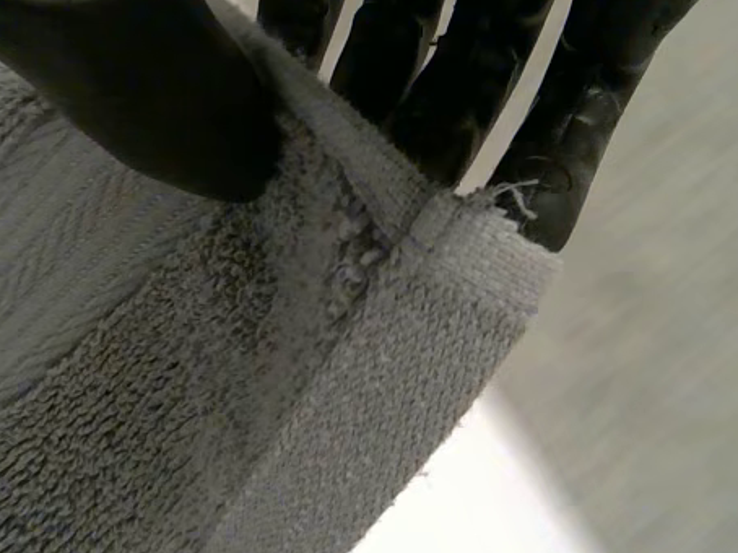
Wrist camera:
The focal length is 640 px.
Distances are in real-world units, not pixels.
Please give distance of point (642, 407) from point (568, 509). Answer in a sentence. A string stretched from point (642, 407) to point (568, 509) would measure 12.5 centimeters.
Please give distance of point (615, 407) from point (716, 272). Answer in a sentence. A string stretched from point (615, 407) to point (716, 272) would measure 14.2 centimeters.
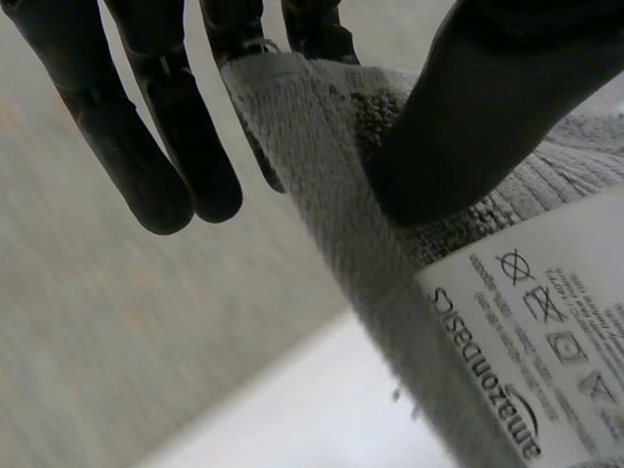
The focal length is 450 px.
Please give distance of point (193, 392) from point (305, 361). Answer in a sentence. A string stretched from point (193, 392) to point (305, 361) would measure 14.4 centimeters.
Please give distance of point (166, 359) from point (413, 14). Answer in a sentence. A string stretched from point (166, 359) to point (413, 14) would measure 60.2 centimeters.
